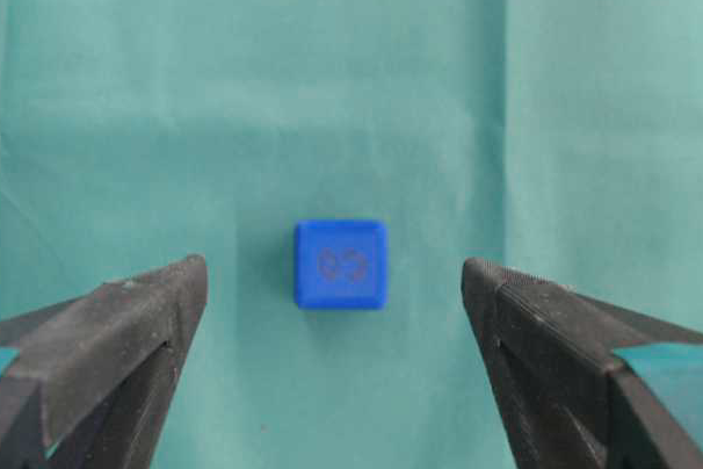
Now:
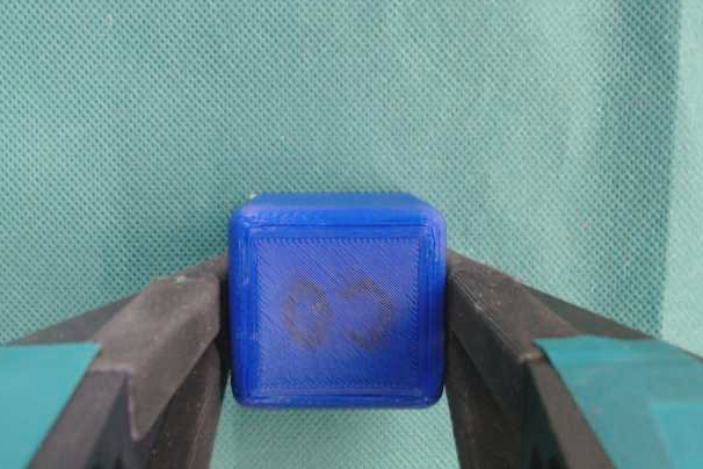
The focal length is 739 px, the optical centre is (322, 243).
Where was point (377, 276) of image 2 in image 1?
[357, 271]
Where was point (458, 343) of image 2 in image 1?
on the gripper
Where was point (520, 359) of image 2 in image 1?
on the gripper
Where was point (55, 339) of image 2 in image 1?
on the gripper
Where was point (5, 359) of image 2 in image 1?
on the gripper
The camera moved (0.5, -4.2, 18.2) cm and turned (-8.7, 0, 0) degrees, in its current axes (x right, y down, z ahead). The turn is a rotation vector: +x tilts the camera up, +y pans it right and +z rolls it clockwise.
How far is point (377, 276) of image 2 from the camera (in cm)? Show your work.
Same point in image 1: (357, 271)
Lens distortion: small
Without the rotation = (357, 271) rotated by (8.7, 0, 0) degrees = (357, 158)
Parallax in y = 158 − 276 = -118 px
Pixels from centre = 158 − 243 = -85 px
Depth = (focal length × move down − pixels from centre × move ahead) ÷ parallax = (739 × (-4.2) − (-85) × 18.2) ÷ (-118) = (-3103.8 − (-1547)) ÷ (-118) = -1556.8 ÷ (-118) = 13.2 cm
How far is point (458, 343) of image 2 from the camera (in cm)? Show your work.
Same point in image 1: it moves with the camera, so can't triangulate
Depth by eye ≈ 14.5 cm
